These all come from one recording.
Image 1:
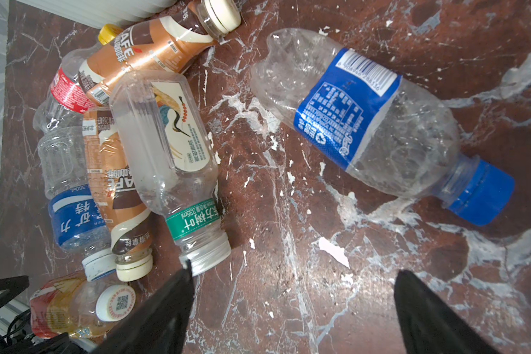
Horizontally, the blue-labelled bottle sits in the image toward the right.
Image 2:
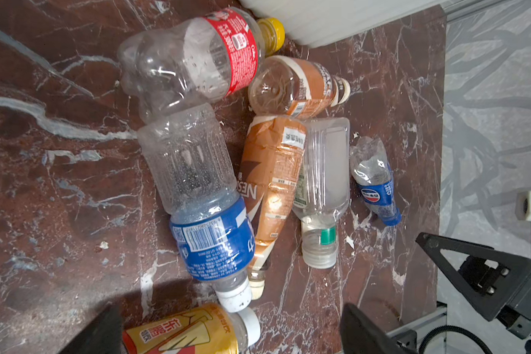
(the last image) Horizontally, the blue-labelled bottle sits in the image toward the left.
